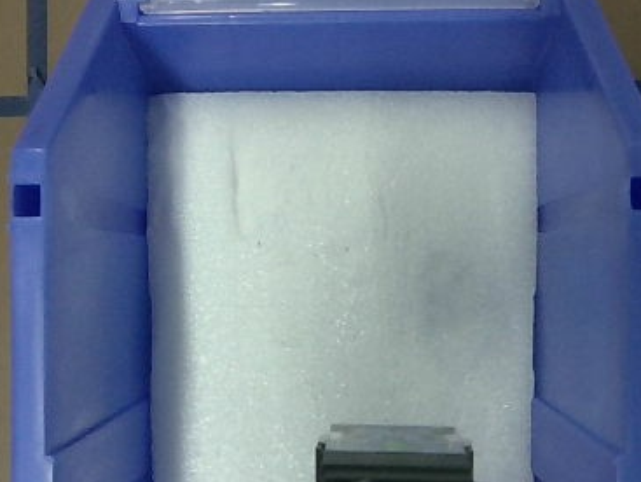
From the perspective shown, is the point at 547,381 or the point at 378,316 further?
the point at 378,316

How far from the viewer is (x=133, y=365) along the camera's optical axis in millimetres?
338

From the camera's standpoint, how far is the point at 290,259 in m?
0.357

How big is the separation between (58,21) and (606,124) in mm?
265

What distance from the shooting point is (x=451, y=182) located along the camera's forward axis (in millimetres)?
357

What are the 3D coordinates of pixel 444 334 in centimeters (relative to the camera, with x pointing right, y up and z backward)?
(5.4, -4.1, -35.3)

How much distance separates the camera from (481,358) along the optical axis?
35.2 centimetres

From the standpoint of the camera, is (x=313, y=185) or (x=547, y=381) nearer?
(x=547, y=381)

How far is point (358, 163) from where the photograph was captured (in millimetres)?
359

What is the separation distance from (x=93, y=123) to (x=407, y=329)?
156 millimetres

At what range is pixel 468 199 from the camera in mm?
356

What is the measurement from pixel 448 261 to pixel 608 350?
105 millimetres

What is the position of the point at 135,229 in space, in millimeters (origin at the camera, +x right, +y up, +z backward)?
(-79, 5, -347)

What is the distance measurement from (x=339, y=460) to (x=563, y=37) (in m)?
0.208

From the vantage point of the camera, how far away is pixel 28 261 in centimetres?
25.1

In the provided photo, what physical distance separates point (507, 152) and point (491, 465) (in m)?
0.137

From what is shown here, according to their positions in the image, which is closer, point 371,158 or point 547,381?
point 547,381

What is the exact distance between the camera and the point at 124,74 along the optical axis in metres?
0.334

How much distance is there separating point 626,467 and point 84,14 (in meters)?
0.254

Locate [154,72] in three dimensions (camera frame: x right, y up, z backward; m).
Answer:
(-0.072, 0.073, -0.355)

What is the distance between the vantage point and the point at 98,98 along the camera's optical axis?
304 millimetres
